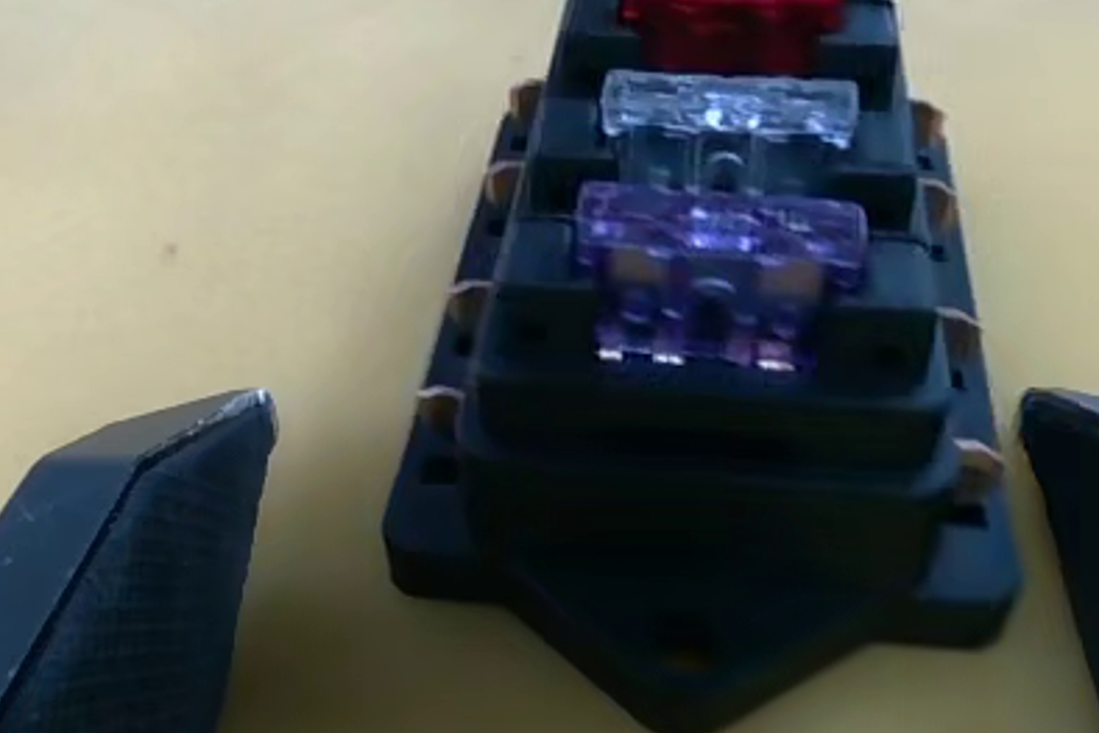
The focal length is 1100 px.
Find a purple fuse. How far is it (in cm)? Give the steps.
Location: (707, 274)
Edge pixels: (591, 270), (859, 285)
Size in the image = sqrt((859 - 591)^2 + (285 - 270)^2) = 268 px
Real size ≈ 2.0 cm
Distance = focal length * real size / size in the image = 1100 * 2.0 / 268 = 8.2 cm
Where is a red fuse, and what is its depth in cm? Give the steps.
Location: (707, 15)
Edge pixels: (620, 12), (843, 20)
Size in the image = sqrt((843 - 620)^2 + (20 - 12)^2) = 223 px
Real size ≈ 2.4 cm
Distance = focal length * real size / size in the image = 1100 * 2.4 / 223 = 11.8 cm
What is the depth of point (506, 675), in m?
0.09
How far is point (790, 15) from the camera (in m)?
0.12
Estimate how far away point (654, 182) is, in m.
0.10
